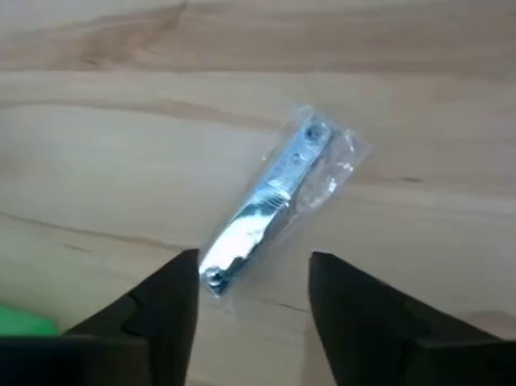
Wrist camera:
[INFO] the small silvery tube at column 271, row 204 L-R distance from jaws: 1.0 cm right
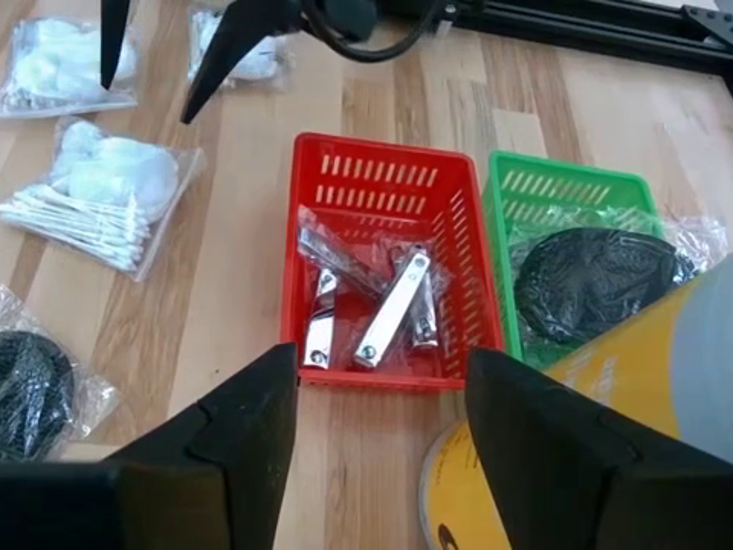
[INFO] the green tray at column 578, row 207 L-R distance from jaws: 15.8 cm right
